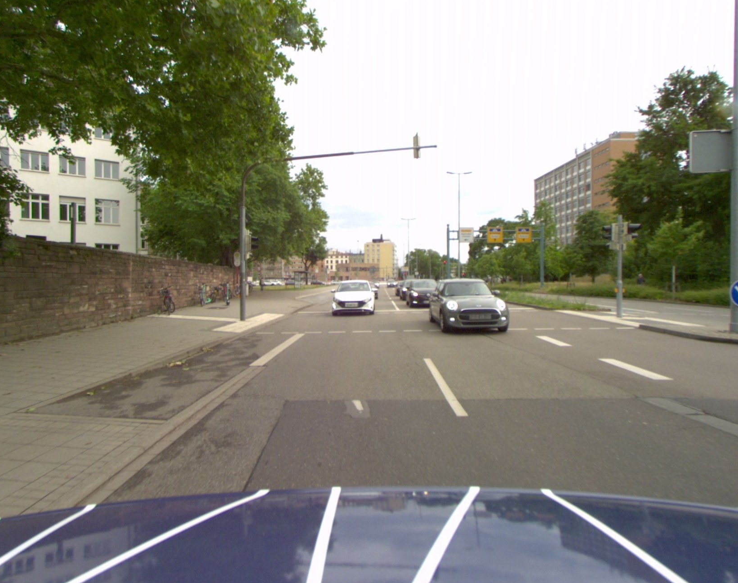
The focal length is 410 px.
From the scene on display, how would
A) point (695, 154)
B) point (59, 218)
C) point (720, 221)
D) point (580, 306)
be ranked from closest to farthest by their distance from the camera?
point (695, 154), point (580, 306), point (59, 218), point (720, 221)

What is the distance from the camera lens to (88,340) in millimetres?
9707

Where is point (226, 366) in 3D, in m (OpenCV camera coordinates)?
(-2.84, 1.46, 7.82)

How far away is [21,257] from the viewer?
8.40m

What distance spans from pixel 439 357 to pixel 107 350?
713 cm

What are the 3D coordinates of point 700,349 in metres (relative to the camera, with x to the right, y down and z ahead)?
(6.86, 1.21, 9.21)

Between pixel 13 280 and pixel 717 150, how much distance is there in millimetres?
15993

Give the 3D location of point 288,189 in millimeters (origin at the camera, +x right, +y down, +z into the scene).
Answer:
(-6165, -7560, 29919)

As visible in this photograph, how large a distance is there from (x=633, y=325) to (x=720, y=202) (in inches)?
1190

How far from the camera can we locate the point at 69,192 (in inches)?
1136

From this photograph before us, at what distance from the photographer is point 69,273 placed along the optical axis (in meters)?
10.1

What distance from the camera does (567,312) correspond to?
57.0 feet

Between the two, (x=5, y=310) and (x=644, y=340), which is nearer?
(x=5, y=310)

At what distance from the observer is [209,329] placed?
42.5ft

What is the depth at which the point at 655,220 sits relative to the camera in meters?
37.4

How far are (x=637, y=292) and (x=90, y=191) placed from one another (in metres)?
41.2

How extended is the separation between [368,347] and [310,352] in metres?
1.43

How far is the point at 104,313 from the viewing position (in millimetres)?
11582

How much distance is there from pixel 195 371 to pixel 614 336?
33.2 ft

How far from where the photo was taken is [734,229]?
42794 millimetres

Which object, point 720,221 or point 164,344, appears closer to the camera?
point 164,344

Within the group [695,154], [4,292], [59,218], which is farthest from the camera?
[59,218]

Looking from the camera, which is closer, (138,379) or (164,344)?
(138,379)
